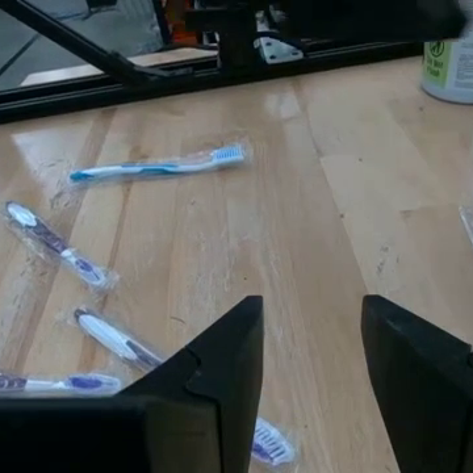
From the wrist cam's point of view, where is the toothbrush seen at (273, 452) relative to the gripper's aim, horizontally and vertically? Just 0.9 centimeters left and 11.7 centimeters down.
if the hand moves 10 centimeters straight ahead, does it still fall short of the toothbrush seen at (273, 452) No
